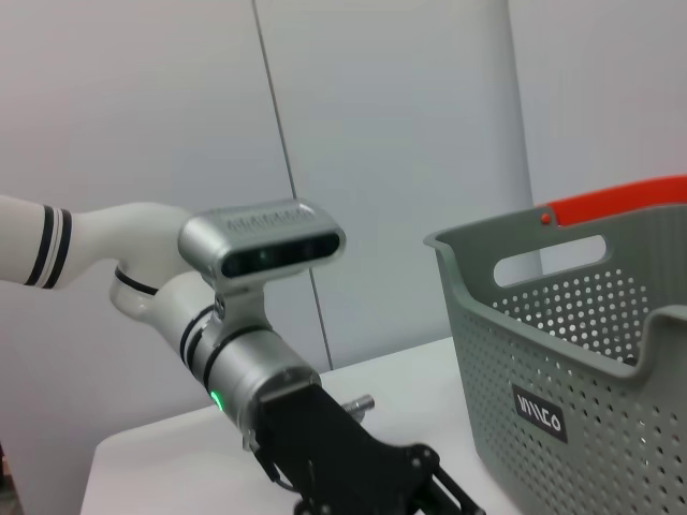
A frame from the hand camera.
Find the distance between the surface at [374, 149] and the surface at [305, 261]. In cm, please. Digits only. 42.2
How far off is the surface at [374, 149] from whoever took this picture in cm? Digits only. 82.9
In this picture, how far from the camera is the surface at [165, 76] in cm? Digits only. 75.5
What's the depth to the surface at [191, 46] in cm? Digits only. 75.4
Say which is more distant from the camera: the surface at [27, 393] or the surface at [578, 354]. surface at [27, 393]
